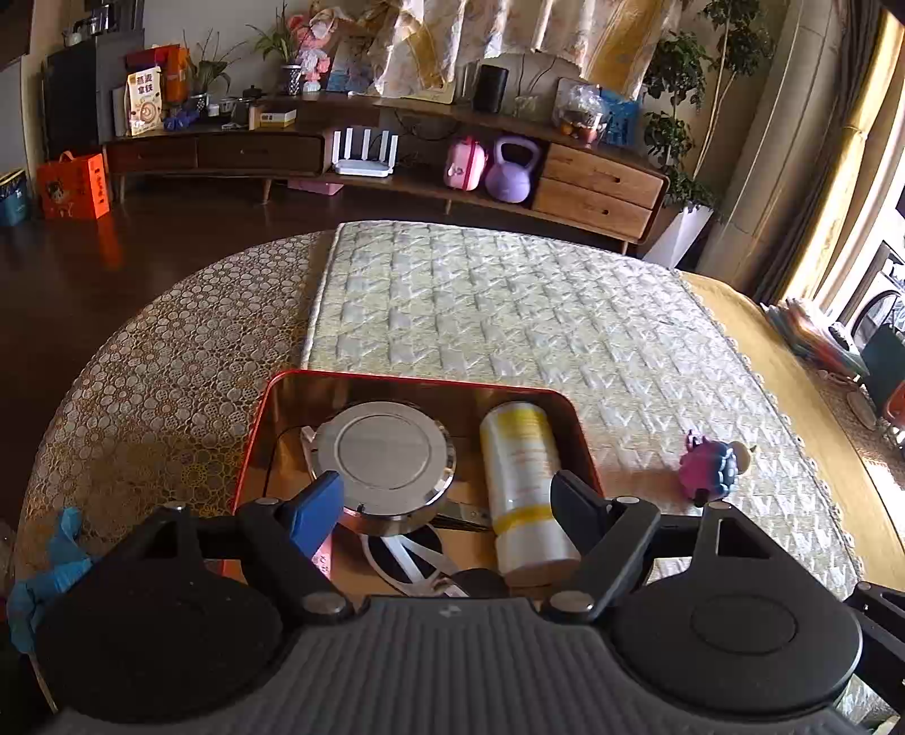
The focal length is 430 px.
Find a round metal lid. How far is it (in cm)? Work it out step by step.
Position in the image: (394, 458)
Endpoints: (312, 459), (455, 459)
Size in pixels = 455 - 312 = 143 px
Physical size ≈ 7.2 cm
Distance = focal length · physical size / size in pixels = 430 · 7.2 / 143 = 21.7 cm
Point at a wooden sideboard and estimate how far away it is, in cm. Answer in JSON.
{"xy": [604, 190], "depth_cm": 145.5}
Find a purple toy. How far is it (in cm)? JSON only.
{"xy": [711, 468], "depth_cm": 25.9}
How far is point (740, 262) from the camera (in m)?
1.505
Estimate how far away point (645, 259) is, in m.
1.690
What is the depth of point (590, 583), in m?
0.065
